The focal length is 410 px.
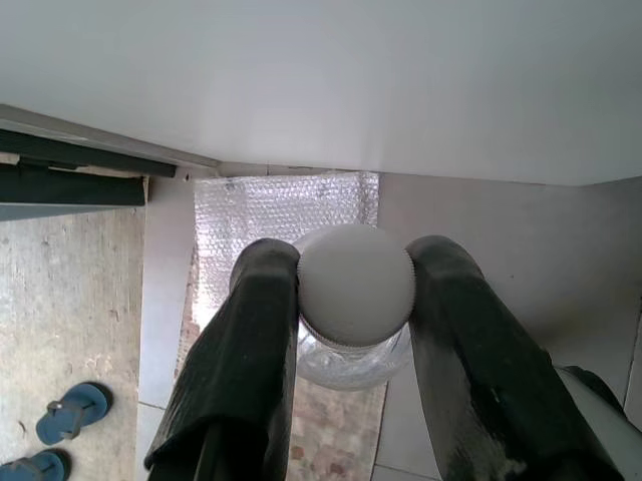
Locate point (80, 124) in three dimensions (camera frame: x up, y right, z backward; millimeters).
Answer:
(121, -257, -425)

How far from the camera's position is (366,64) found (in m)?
0.201

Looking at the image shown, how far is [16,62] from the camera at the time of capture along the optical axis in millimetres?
243

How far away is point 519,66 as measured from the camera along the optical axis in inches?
7.33

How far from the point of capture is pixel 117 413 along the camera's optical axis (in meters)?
0.890

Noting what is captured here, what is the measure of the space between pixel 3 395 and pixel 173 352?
21.16 inches

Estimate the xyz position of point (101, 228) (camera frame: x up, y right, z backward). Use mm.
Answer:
(21, -474, -859)

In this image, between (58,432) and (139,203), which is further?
(58,432)

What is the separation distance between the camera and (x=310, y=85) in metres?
0.244

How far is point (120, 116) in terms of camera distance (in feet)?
1.253

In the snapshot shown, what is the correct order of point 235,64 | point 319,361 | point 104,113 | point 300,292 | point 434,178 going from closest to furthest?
point 300,292 → point 319,361 → point 235,64 → point 104,113 → point 434,178

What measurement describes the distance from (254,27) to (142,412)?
2.793 feet

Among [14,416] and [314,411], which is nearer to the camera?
[314,411]

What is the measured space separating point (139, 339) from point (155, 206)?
0.296 metres

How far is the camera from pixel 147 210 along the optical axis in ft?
2.514

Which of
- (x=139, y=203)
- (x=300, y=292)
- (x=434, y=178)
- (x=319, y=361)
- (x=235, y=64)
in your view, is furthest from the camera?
(x=139, y=203)

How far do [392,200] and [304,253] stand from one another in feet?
1.874

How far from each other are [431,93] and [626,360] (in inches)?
23.01

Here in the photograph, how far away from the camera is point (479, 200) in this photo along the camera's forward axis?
621mm

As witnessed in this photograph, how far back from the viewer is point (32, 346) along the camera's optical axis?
0.935m

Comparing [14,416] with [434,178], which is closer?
[434,178]

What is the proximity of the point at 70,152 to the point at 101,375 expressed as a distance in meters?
0.579

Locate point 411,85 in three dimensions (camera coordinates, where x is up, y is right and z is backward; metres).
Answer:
(0.086, 0.049, -0.228)
